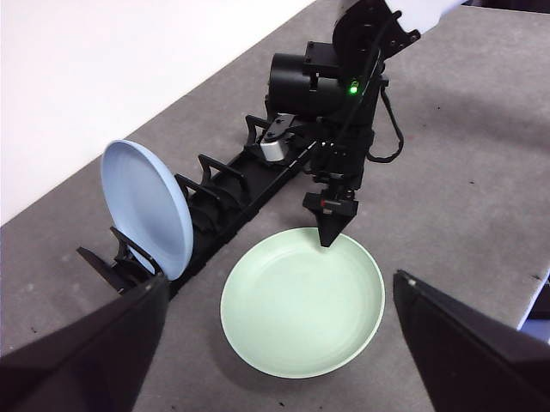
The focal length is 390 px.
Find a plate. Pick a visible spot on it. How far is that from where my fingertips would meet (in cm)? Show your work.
Where the fingertips would meet: at (281, 285), depth ≈ 13.3 cm
Plate: at (302, 304), depth ≈ 49.1 cm
Ahead = object depth − fingertip depth = 49.1 − 13.3 = 35.8 cm
Right of the fingertips ≈ 2.7 cm
Down from the fingertips ≈ 9.6 cm
Distance = √(ahead² + right² + down²) = √(35.8² + 2.7² + 9.6²) = 37.2 cm
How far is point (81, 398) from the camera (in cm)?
8.4
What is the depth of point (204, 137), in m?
0.79
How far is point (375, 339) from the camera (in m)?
0.45
